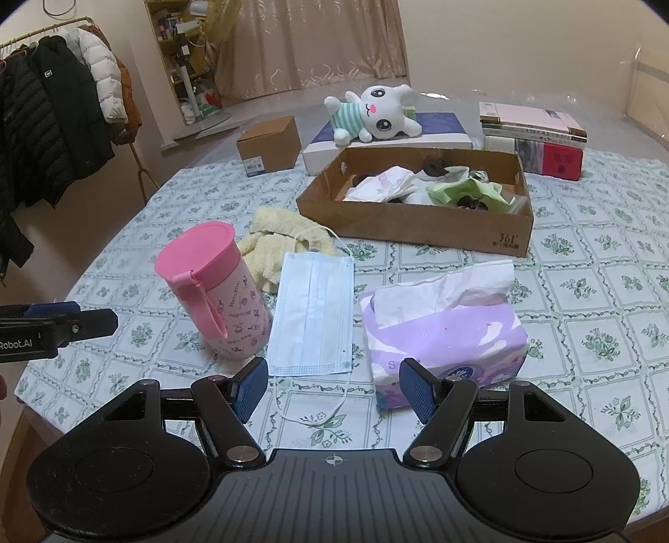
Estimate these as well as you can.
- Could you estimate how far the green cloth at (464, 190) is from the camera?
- The range from the camera to the green cloth at (464, 190) is 0.401 meters.
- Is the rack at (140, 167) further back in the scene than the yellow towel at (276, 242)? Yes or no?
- yes
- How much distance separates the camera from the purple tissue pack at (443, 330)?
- The depth of the purple tissue pack at (443, 330) is 0.234 meters.
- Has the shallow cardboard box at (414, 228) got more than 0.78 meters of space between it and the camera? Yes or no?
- no
